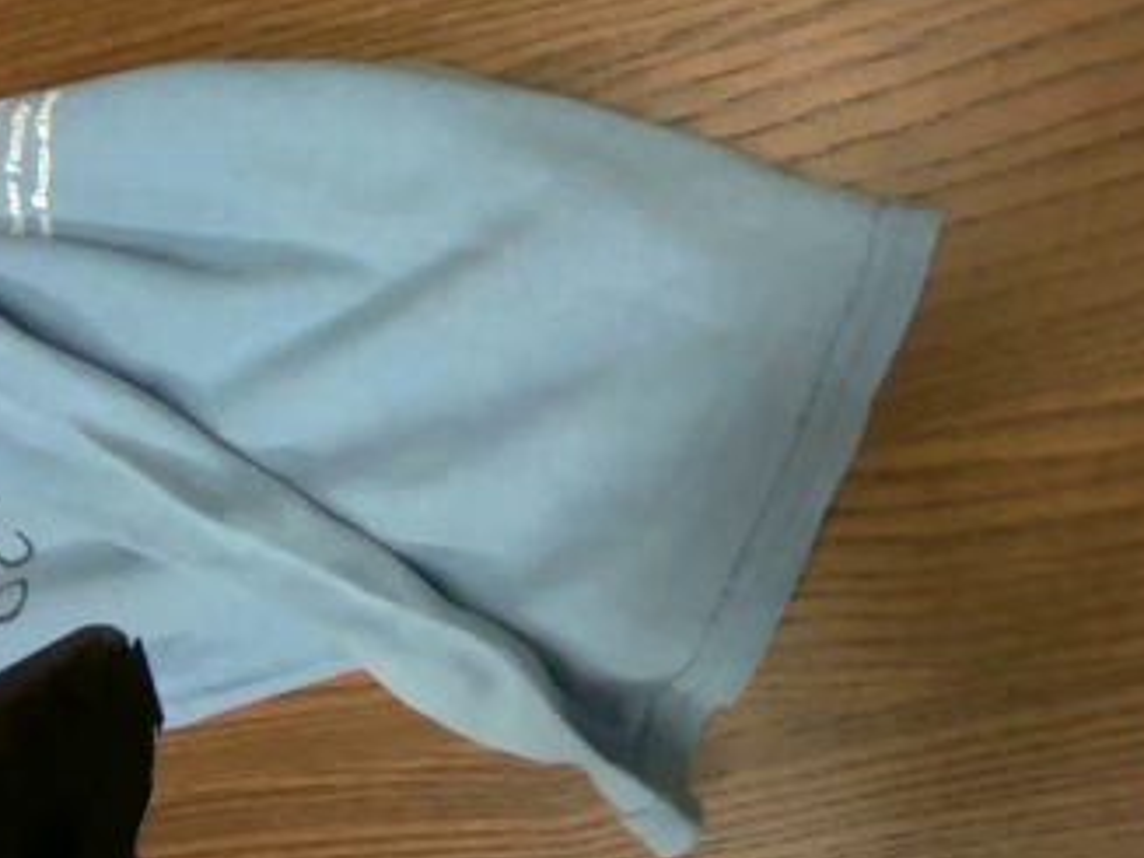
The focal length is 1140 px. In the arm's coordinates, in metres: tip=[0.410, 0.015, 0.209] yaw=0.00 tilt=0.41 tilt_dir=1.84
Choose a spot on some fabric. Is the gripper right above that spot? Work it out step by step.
Fabric: pixel (327, 369)
Spot straight below the gripper: (758, 378)
Error right in the picture ≈ -0.124 m
Error up in the picture ≈ 0.000 m
Picture right, in the arm's axes = (cos(yaw), sin(yaw)) = (cos(0.00), sin(0.00)) = (1.000, 0.000)
Picture up, in the arm's axes = (-sin(yaw), cos(yaw)) = (0.000, 1.000)
Move = error right × picture right + error up × picture up = -0.124 × (1.000, 0.000) + 0.000 × (0.000, 1.000) = (-0.124, 0.000) m
Goal = tip + move = (0.410, 0.015) + (-0.124, 0.000) = (0.286, 0.015) m
Distance to move = √((-0.124)² + 0.000²) = 0.124 m
Lined up (within 0.02 m)? 0.124 ≥ 0.02, so no
